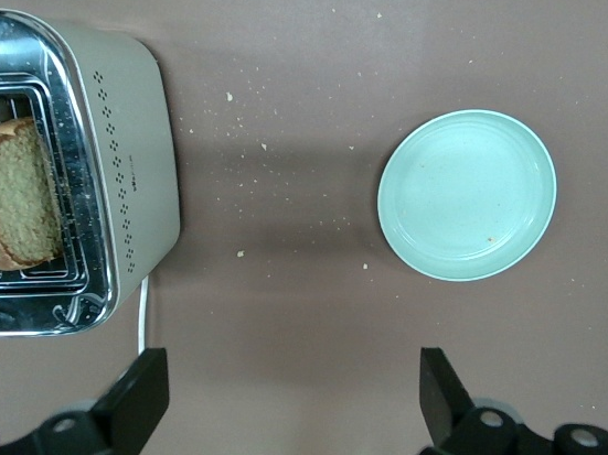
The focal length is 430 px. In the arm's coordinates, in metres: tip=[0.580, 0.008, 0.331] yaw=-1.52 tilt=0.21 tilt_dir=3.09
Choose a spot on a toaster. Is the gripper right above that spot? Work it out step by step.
Toaster: pixel (87, 83)
Going straight down, the gripper lands at: (319, 164)
Offset right in the image ~ -0.161 m
Offset up in the image ~ 0.098 m
Image right, in the arm's axes = (cos(yaw), sin(yaw)) = (cos(-1.52), sin(-1.52)) = (0.051, -0.999)
Image up, in the arm's axes = (-sin(yaw), cos(yaw)) = (0.999, 0.051)
Move = offset right * image right + offset up * image up = -0.161 * (0.051, -0.999) + 0.098 * (0.999, 0.051) = (0.090, 0.166) m
Goal = tip + move = (0.580, 0.008) + (0.090, 0.166) = (0.670, 0.174) m
Length of the move = sqrt(0.090**2 + 0.166**2) = 0.189 m
Lined up (within 0.02 m)? 0.189 >= 0.02, so no
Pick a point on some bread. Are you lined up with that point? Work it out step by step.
Bread: pixel (13, 223)
Going straight down, the gripper lands at: (319, 164)
Offset right in the image ~ -0.205 m
Offset up in the image ~ 0.007 m (as if seen from straight overhead; perspective puts the point's pixel below the landing spot)
Image right, in the arm's axes = (cos(yaw), sin(yaw)) = (cos(-1.52), sin(-1.52)) = (0.051, -0.999)
Image up, in the arm's axes = (-sin(yaw), cos(yaw)) = (0.999, 0.051)
Move = offset right * image right + offset up * image up = -0.205 * (0.051, -0.999) + 0.007 * (0.999, 0.051) = (-0.003, 0.205) m
Goal = tip + move = (0.580, 0.008) + (-0.003, 0.205) = (0.577, 0.213) m
Length of the move = sqrt((-0.003)**2 + 0.205**2) = 0.205 m
Lined up (within 0.02 m)? 0.205 >= 0.02, so no
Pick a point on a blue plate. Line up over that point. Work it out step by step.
Blue plate: pixel (467, 193)
Going straight down, the gripper lands at: (319, 164)
Offset right in the image ~ 0.169 m
Offset up in the image ~ -0.036 m
Image right, in the arm's axes = (cos(yaw), sin(yaw)) = (cos(-1.52), sin(-1.52)) = (0.051, -0.999)
Image up, in the arm's axes = (-sin(yaw), cos(yaw)) = (0.999, 0.051)
Move = offset right * image right + offset up * image up = 0.169 * (0.051, -0.999) + (-0.036) * (0.999, 0.051) = (-0.027, -0.171) m
Goal = tip + move = (0.580, 0.008) + (-0.027, -0.171) = (0.553, -0.163) m
Length of the move = sqrt((-0.027)**2 + (-0.171)**2) = 0.173 m
Already lined up (within 0.02 m)? 0.173 >= 0.02, so no
